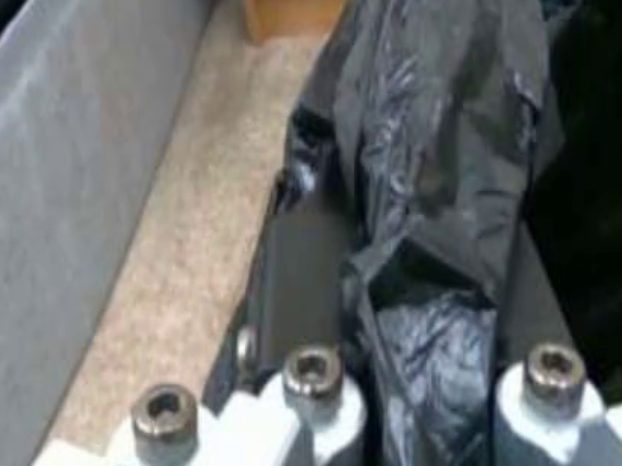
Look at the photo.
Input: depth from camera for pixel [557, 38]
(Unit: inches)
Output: around 5.4 in
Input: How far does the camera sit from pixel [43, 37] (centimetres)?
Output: around 59.4 cm
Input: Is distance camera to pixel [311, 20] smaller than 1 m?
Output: yes
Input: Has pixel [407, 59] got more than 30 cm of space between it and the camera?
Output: no
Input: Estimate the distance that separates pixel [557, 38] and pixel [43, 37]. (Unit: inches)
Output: around 21.1 in
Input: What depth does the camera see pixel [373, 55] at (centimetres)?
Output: around 12.0 cm
